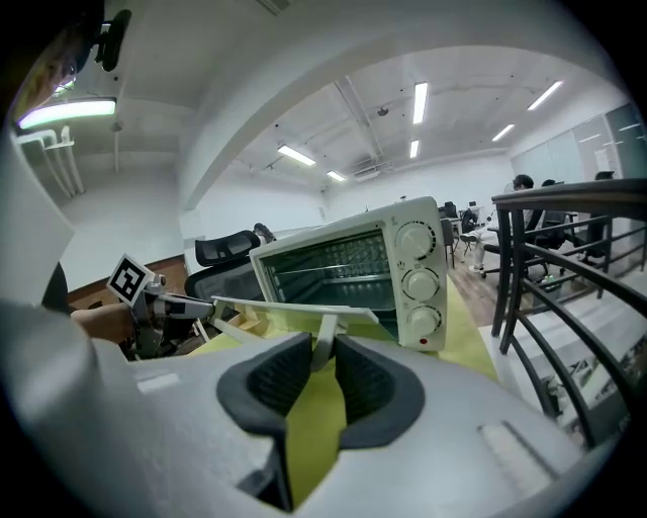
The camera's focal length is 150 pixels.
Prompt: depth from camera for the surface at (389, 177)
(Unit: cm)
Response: 513.9 cm

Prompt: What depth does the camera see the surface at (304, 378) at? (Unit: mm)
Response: 94 mm

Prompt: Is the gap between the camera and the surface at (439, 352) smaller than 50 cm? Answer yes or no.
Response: yes

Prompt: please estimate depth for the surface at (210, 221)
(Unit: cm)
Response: 257.0 cm

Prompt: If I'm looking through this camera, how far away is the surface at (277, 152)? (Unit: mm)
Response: 3214 mm

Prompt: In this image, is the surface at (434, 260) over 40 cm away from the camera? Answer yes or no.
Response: no

